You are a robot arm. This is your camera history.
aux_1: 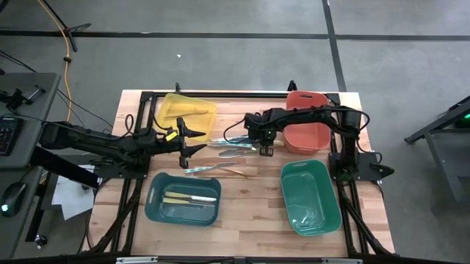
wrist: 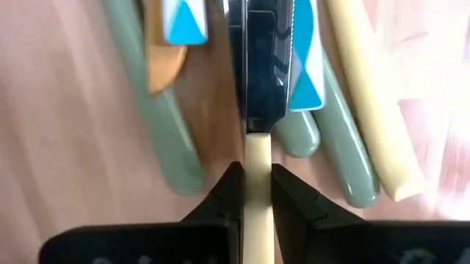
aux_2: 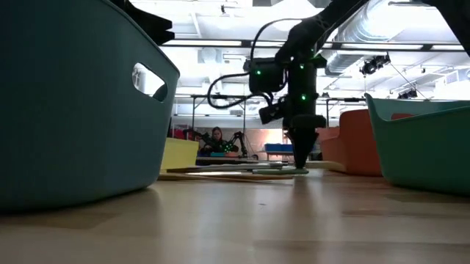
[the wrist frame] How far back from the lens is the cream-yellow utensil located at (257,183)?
Roughly 4 inches from the viewpoint.
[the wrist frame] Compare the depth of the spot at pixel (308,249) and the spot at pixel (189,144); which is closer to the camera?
The spot at pixel (308,249) is closer.
